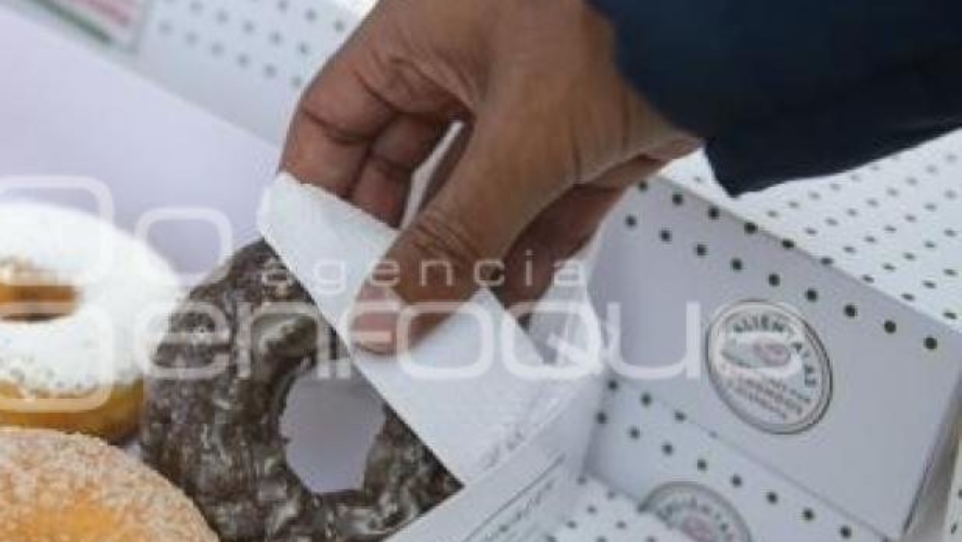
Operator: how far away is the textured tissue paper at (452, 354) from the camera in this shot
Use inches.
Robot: Around 27.1 inches.
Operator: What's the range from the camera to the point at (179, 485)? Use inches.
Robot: Roughly 27.5 inches from the viewpoint.
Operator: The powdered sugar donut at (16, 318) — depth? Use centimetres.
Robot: Maybe 79.7 centimetres.
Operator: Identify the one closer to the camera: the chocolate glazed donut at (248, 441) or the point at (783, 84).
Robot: It's the point at (783, 84).
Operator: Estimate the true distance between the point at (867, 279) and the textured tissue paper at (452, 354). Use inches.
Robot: That's roughly 4.2 inches.
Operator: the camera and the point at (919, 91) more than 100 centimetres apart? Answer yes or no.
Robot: no
